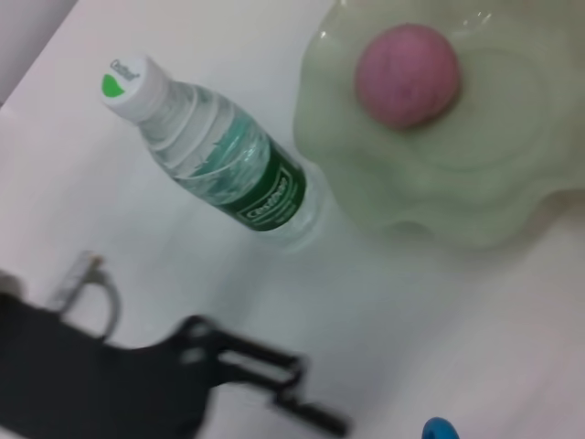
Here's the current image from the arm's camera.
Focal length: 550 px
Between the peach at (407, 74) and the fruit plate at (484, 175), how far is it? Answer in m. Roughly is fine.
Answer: 0.08 m
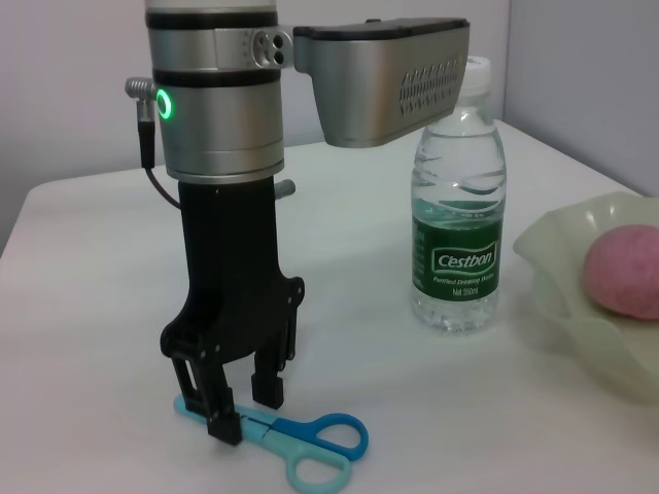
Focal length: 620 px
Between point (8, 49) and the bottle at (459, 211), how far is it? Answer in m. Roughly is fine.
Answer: 0.56 m
